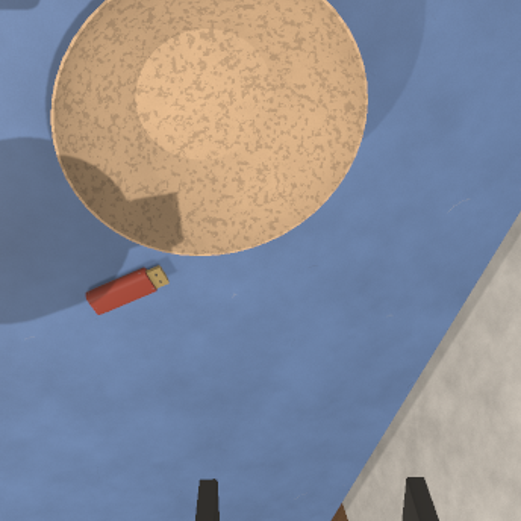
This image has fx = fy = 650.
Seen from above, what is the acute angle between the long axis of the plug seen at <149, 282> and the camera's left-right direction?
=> 20°
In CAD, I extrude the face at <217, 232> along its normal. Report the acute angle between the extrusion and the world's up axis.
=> 47°
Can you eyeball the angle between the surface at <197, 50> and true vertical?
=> 90°
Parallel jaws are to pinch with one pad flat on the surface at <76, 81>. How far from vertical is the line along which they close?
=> 46°
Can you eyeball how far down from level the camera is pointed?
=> 50°
